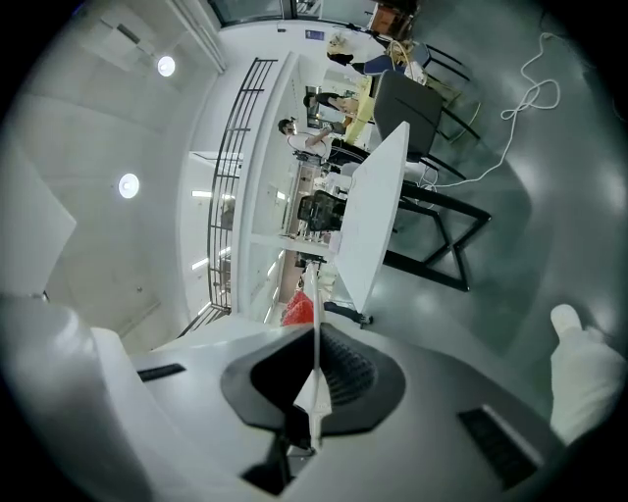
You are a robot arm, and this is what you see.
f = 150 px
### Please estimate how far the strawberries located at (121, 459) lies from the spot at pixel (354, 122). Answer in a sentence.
This photo doesn't show any strawberries.

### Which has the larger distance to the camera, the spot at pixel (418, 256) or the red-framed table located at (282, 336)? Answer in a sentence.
No red-framed table in view, so I can't say.

